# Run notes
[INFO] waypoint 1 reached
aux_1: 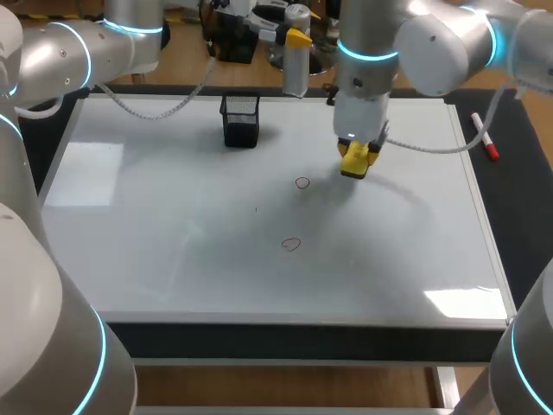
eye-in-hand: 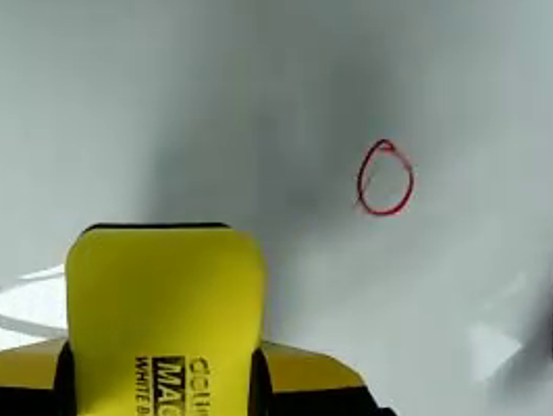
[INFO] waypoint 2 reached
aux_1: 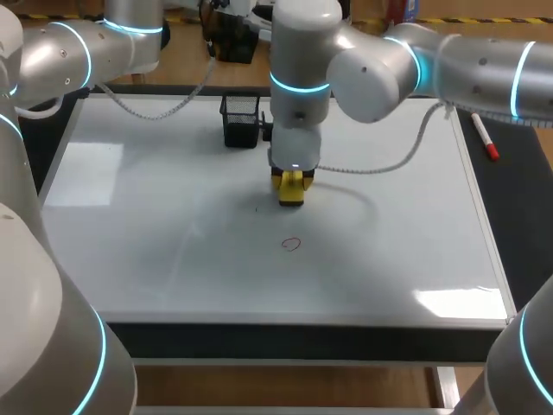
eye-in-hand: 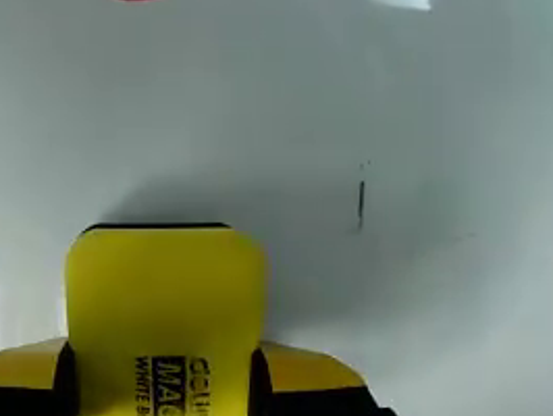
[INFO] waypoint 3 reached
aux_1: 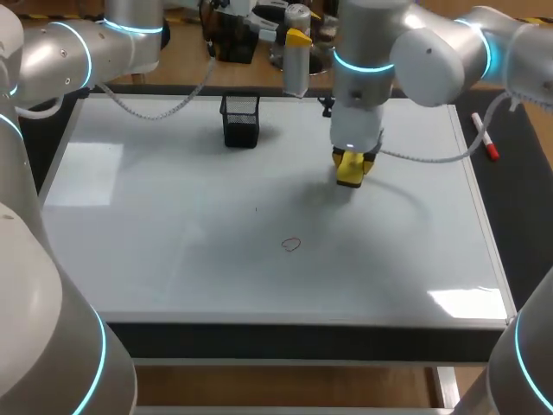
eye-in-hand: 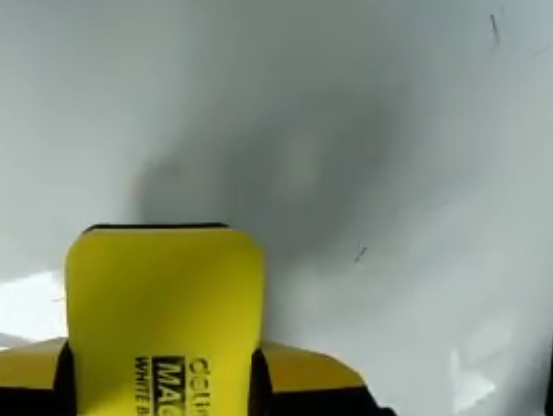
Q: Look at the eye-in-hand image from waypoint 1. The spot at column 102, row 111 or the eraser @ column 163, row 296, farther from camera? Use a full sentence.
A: Comparing how far the spot at column 102, row 111 and the eraser @ column 163, row 296 are from the camera, the farther is the spot at column 102, row 111.
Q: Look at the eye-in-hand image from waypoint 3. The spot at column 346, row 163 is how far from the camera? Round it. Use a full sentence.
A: The camera is separated from the spot at column 346, row 163 by 17 centimeters.
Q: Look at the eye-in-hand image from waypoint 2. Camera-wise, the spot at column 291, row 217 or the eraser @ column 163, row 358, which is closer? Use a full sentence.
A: Comparing how far the spot at column 291, row 217 and the eraser @ column 163, row 358 are from the camera, the nearer is the eraser @ column 163, row 358.
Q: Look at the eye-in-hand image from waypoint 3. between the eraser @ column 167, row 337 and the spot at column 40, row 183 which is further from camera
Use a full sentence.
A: Comparing the eraser @ column 167, row 337 with the spot at column 40, row 183, the object at greater depth is the spot at column 40, row 183.
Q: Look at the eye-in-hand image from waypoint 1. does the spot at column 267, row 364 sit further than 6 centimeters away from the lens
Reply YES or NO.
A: YES.
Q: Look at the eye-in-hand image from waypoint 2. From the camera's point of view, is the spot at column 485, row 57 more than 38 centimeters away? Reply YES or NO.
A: NO.
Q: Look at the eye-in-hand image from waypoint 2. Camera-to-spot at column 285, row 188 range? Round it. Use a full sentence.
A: The distance from the camera to the spot at column 285, row 188 comes out to 14 centimeters.
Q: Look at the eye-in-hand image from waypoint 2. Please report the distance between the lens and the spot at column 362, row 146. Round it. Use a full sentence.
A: The z-distance from the camera to the spot at column 362, row 146 is 15 centimeters.
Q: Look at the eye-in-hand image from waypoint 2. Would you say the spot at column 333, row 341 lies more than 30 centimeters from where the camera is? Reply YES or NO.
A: NO.
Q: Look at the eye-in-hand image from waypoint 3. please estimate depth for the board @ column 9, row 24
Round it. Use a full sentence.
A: From where the picture was taken, the board @ column 9, row 24 is about 14 centimeters away.
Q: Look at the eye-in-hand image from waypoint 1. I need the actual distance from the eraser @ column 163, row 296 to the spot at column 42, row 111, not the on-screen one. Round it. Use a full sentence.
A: distance from the eraser @ column 163, row 296 to the spot at column 42, row 111 is roughly 11 centimeters
